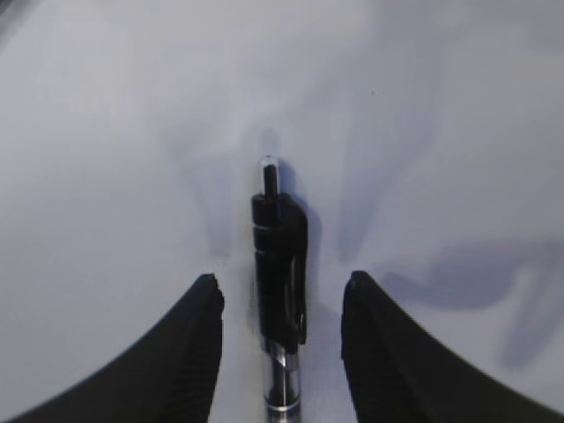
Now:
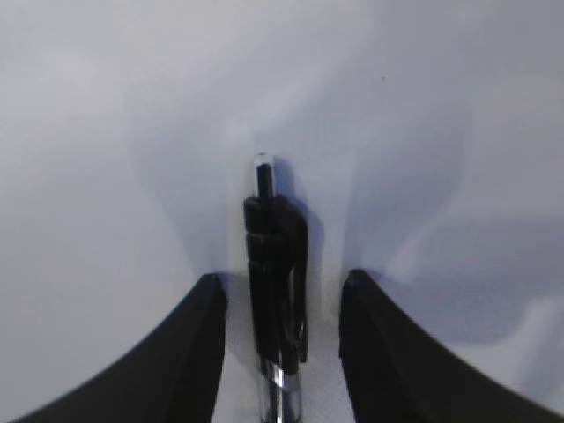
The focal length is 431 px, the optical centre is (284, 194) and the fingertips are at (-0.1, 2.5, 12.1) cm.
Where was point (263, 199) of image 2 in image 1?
[269, 196]
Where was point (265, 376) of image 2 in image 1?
[269, 355]
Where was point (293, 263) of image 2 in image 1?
[294, 254]
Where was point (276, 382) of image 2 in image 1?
[279, 361]
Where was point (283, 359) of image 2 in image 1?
[285, 339]
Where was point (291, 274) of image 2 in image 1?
[292, 263]
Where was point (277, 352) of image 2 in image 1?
[279, 333]
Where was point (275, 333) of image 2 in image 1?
[278, 316]
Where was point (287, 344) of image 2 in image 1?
[289, 325]
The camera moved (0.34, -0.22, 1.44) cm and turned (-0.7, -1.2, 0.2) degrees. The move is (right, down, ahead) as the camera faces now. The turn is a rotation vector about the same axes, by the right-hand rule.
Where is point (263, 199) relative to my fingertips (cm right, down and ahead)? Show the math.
Same point in image 1: (269, 196)
Lens distortion: small
With the camera's turn undone = (269, 196) rotated by (0.7, 1.2, -0.2) degrees = (278, 191)
Disparity in x = 278 - 263 = 15 px
Pixels from centre = 278 - 284 = -6 px
Depth = (focal length · move right - pixels from centre · move ahead) / disparity = (431 · 0.34 - (-6) · 1.44) / 15 = (146.54 - (-8.64)) / 15 = 155.18 / 15 = 10.3 cm
Right of the camera = (x - centre x) · depth / focal length = (263 - 284) · 10.3 / 431 = -0.5 cm
Down from the camera = (y - centre y) · depth / focal length = (199 - 194) · 10.3 / 431 = 0.1 cm
Offset = (right, down, depth) - fingertips = (-0.5, 0.1, 10.3) - (-0.1, 2.5, 12.1) = (-0.4, -2.4, -1.8) cm
Would the fingertips close on that exact spot? no
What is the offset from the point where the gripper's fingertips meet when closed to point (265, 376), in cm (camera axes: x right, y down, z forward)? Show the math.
Same point in image 1: (269, 355)
Lens distortion: small
With the camera's turn undone = (269, 355) rotated by (0.7, 1.2, -0.2) degrees = (279, 349)
Disparity in y = 349 - 376 = -27 px
Pixels from centre = 349 - 194 = 155 px
Depth = (focal length · move down - pixels from centre · move ahead) / disparity = (431 · (-0.22) - 155 · 1.44) / (-27) = (-94.82 - 223.2) / (-27) = -318.02 / (-27) = 11.8 cm
Right of the camera = (x - centre x) · depth / focal length = (265 - 284) · 11.8 / 431 = -0.5 cm
Down from the camera = (y - centre y) · depth / focal length = (376 - 194) · 11.8 / 431 = 5.0 cm
Offset = (right, down, depth) - fingertips = (-0.5, 5.0, 11.8) - (-0.1, 2.5, 12.1) = (-0.4, 2.5, -0.3) cm
Would the fingertips close on that exact spot? no
